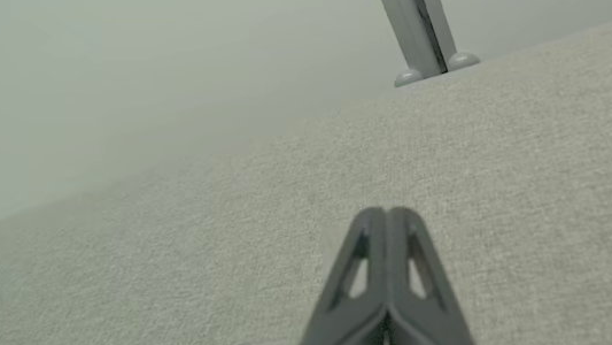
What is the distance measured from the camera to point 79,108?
83.7cm

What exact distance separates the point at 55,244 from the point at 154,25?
379mm

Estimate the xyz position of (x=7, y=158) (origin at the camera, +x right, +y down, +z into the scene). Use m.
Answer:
(-0.451, -0.022, 0.925)

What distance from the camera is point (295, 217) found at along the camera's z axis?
0.31 m

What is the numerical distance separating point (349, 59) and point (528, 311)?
21.56 inches

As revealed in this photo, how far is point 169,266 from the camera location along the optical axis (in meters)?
0.33

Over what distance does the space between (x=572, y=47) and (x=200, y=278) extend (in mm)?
268

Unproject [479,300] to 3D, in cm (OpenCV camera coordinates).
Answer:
(6.4, 4.8, 20.1)

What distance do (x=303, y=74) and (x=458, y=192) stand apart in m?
0.49

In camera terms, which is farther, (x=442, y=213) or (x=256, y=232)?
(x=256, y=232)

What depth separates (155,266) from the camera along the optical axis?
0.33 meters

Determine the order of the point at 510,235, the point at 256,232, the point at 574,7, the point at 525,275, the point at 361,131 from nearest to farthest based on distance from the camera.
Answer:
the point at 525,275 < the point at 510,235 < the point at 256,232 < the point at 361,131 < the point at 574,7

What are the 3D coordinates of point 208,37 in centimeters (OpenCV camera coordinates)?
(-11.9, -16.8, 72.6)

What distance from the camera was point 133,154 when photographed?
0.86m

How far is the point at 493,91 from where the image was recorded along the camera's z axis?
334 mm

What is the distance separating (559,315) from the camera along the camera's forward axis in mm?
179

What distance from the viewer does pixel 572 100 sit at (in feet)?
0.93

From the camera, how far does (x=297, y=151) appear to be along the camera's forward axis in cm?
38.0

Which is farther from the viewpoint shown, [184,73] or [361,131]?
[184,73]

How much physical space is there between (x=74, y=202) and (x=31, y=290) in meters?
0.14

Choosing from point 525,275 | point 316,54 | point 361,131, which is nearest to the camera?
point 525,275

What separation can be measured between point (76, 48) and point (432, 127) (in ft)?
1.96

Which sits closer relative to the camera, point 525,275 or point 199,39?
point 525,275
